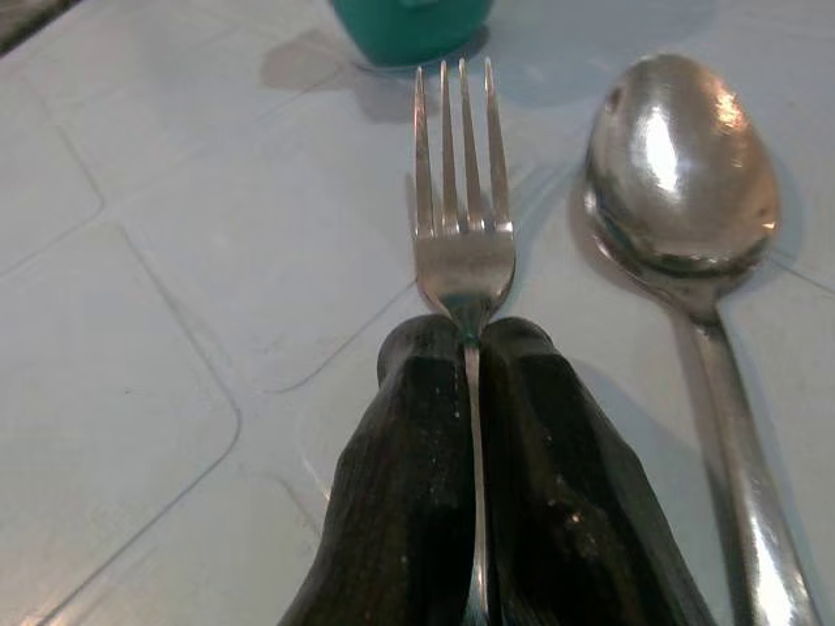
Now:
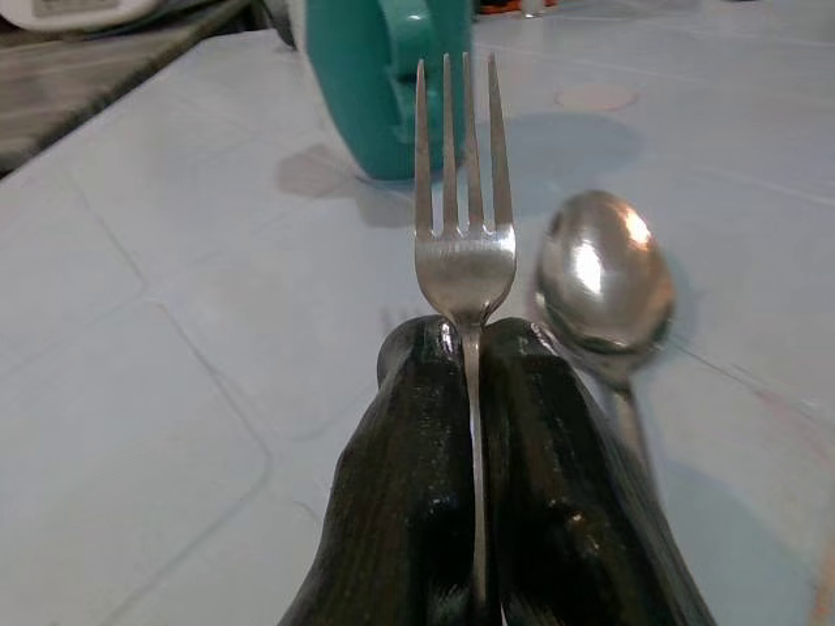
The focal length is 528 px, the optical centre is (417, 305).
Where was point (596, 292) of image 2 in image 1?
[670, 194]
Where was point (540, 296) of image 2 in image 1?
[591, 199]
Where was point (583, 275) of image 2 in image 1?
[651, 171]
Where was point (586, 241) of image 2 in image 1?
[655, 123]
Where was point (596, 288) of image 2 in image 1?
[670, 189]
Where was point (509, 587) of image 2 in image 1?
on the gripper
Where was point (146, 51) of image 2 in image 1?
out of view
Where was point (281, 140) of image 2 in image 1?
[268, 27]
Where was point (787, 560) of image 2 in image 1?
out of view
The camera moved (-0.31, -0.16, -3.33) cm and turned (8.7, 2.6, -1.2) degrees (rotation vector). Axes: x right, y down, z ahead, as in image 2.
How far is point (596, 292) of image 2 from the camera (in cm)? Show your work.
Same point in image 1: (670, 194)
Lens distortion: small
With the camera's turn undone = (670, 194) rotated by (-8.7, -2.6, 1.2) degrees = (638, 282)
Disparity in x = 638 - 596 = 42 px
Pixels from centre = 638 - 417 = 221 px
Depth = (focal length · move right - pixels from centre · move ahead) / disparity = (528 · (-0.31) - 221 · (-3.33)) / 42 = (-163.68 - (-735.93)) / 42 = 572.25 / 42 = 13.6 cm
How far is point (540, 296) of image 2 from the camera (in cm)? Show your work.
Same point in image 1: (591, 199)
Lens distortion: small
With the camera's turn undone = (591, 199) rotated by (-8.7, -2.6, 1.2) degrees = (563, 285)
Disparity in x = 563 - 540 = 23 px
Pixels from centre = 563 - 417 = 146 px
Depth = (focal length · move right - pixels from centre · move ahead) / disparity = (528 · (-0.31) - 146 · (-3.33)) / 23 = (-163.68 - (-486.18)) / 23 = 322.5 / 23 = 14.0 cm
